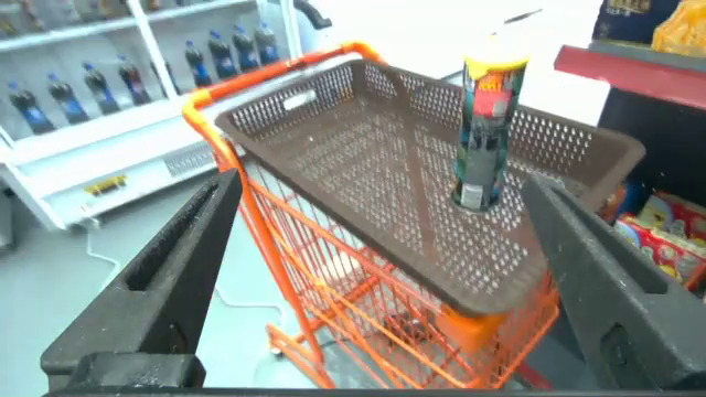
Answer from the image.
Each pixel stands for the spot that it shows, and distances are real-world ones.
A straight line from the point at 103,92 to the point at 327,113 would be 1.34 m long.
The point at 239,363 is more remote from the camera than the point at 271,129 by 0.46 m.
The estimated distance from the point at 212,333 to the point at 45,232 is 1.11 m.
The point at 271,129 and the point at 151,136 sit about 1.20 m from each other.
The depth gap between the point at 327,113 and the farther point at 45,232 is 0.97 m.
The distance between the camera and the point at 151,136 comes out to 1.62 m.
